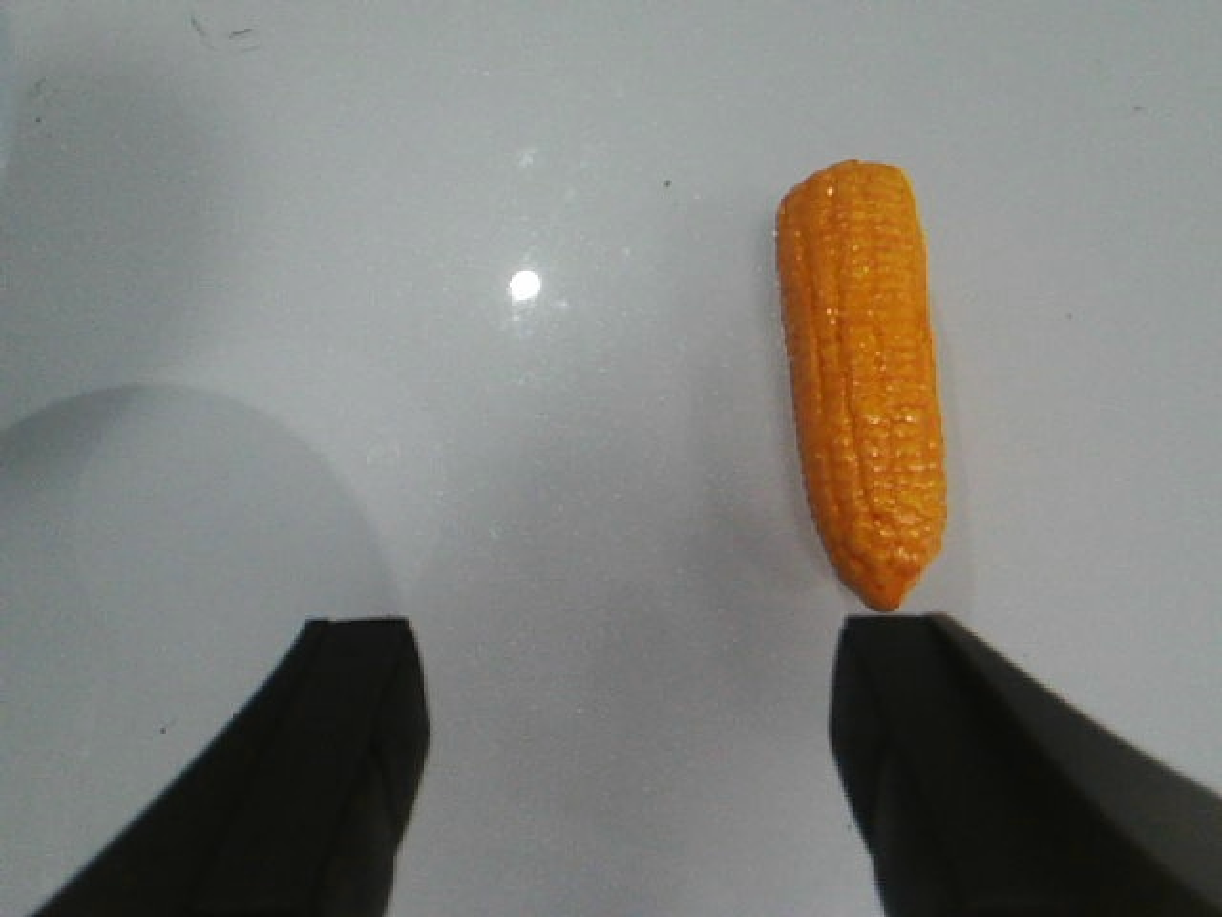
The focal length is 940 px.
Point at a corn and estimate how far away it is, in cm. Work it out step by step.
Position in the image: (850, 243)
Opposite edges: (792, 394), (934, 378)
Size in pixels = sqrt((934 - 792)^2 + (394 - 378)^2) = 143 px
Real size ≈ 3.9 cm
Depth = focal length * real size / size in pixels = 940 * 3.9 / 143 = 25.6 cm
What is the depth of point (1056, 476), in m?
0.285
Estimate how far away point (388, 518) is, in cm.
31.0
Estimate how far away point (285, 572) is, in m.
0.308
